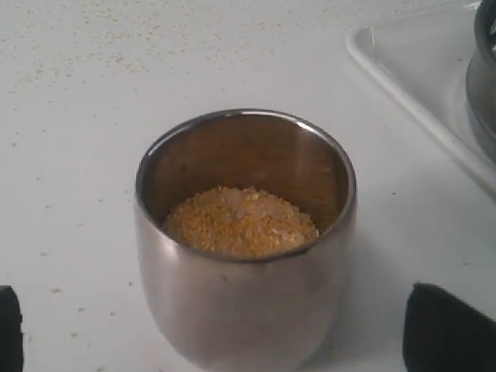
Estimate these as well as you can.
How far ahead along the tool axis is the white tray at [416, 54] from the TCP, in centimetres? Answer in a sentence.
Only counting the approach direction, the white tray at [416, 54] is forward of the fingertip plane by 23.8 centimetres.

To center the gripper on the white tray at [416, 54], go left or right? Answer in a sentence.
Compared with the jaws, the white tray at [416, 54] is off to the right.

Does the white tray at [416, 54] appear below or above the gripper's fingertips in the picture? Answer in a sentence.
In the picture, the white tray at [416, 54] is above the gripper's fingertips.

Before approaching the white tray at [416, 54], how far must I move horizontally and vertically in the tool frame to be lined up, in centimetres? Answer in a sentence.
The in-plane displacement from the gripper axis to the white tray at [416, 54] amounts to 13.5 centimetres right and 3.6 centimetres up.

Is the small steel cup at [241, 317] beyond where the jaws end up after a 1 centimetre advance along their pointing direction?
yes

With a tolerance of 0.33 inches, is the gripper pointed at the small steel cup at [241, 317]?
no

